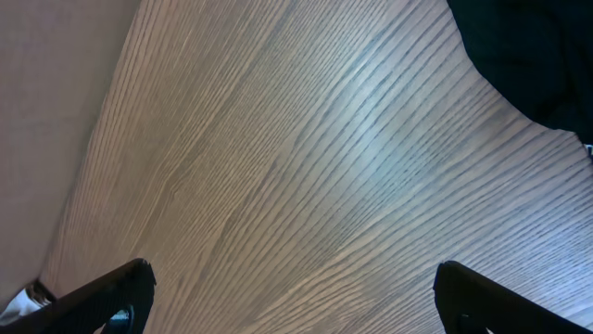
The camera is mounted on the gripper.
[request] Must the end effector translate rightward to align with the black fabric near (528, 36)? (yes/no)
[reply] Yes.
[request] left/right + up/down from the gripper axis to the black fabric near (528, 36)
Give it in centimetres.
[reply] 17.0 to the right / 6.7 up
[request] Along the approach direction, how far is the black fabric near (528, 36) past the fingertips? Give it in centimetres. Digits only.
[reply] 16.5
